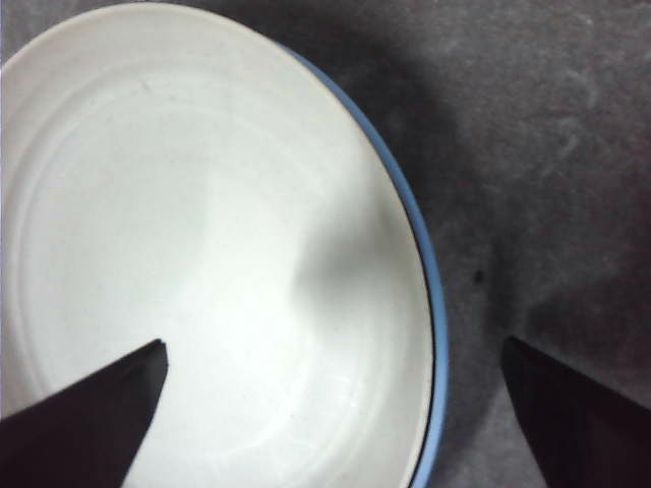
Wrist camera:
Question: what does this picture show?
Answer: a close-up from above of a white plate with a blue edge under it on a dark grey surface, with dark gripper fingers in the lower corners.

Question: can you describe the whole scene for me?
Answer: a white plate fills most of the left side, with a blue rim showing just beneath its right edge. it's all sitting on a dark grey, slightly mottled surface. two dark gripper fingers poke in from the bottom corners, and there are soft shadows around.

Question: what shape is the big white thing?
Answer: round, with a curved rim

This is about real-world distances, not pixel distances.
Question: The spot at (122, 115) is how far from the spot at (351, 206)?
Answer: approx 99 mm

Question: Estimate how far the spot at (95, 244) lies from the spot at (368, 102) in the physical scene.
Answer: Around 127 mm, point to point.

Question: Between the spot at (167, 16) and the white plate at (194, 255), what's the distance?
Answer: 80 mm

